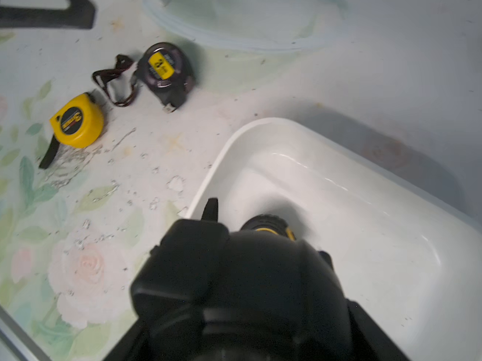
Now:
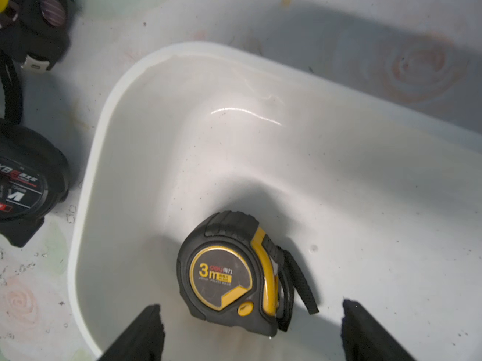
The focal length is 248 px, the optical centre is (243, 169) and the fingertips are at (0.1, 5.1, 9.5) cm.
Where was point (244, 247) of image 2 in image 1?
[283, 232]
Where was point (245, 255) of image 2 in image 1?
[283, 237]
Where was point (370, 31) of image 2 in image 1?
[362, 129]
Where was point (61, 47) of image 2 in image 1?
[182, 102]
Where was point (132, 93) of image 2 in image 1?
[245, 134]
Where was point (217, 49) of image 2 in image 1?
[292, 123]
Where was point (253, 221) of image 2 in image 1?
[285, 222]
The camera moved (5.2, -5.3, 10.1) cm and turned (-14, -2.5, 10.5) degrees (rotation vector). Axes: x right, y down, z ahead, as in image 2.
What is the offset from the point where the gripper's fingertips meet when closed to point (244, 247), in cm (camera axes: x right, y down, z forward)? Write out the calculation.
In image 1: (283, 232)
Lens distortion: small
Corrected for the turn = (283, 232) rotated by (14, 2.5, -10.5) degrees = (298, 162)
Disparity in y = 162 − 247 = -85 px
Pixels from centre = 162 − 169 = -7 px
Depth = (focal length × move down − pixels from centre × move ahead) / disparity = (248 × (-5.3) − (-7) × 10.1) / (-85) = (-1314.4 − (-70.7)) / (-85) = -1243.7 / (-85) = 14.6 cm
Right of the camera ≈ 0.1 cm
Down from the camera ≈ 4.3 cm
Offset = (right, down, depth) − fingertips = (0.1, 4.3, 14.6) − (0.1, 5.1, 9.5) = (0.0, -0.8, 5.1) cm
Between the fingers? no
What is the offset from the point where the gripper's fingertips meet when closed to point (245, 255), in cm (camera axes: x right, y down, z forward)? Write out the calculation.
In image 1: (283, 237)
Lens distortion: small
Corrected for the turn = (283, 237) rotated by (14, 2.5, -10.5) degrees = (299, 166)
Disparity in y = 166 − 255 = -89 px
Pixels from centre = 166 − 169 = -3 px
Depth = (focal length × move down − pixels from centre × move ahead) / disparity = (248 × (-5.3) − (-3) × 10.1) / (-89) = (-1314.4 − (-30.3)) / (-89) = -1284.1 / (-89) = 14.4 cm
Right of the camera ≈ 0.1 cm
Down from the camera ≈ 4.6 cm
Offset = (right, down, depth) − fingertips = (0.1, 4.6, 14.4) − (0.1, 5.1, 9.5) = (0.0, -0.5, 4.9) cm
Between the fingers? no
